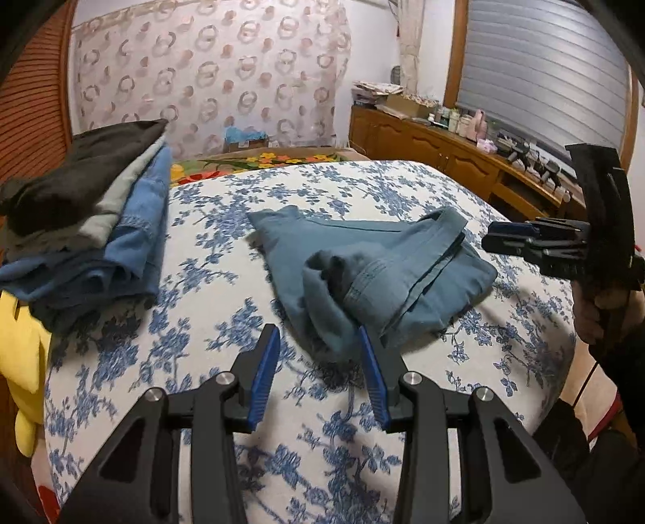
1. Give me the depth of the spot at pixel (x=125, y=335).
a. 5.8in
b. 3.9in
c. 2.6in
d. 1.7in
a
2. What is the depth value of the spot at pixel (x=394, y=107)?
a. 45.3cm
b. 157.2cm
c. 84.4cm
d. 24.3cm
b
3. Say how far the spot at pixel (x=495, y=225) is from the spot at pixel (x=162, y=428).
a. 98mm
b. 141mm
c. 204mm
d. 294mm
d
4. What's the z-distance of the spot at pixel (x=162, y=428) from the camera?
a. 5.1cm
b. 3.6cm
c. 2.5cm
a
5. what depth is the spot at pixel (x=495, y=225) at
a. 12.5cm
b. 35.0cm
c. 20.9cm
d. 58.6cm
c
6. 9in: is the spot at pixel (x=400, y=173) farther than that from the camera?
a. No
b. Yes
b
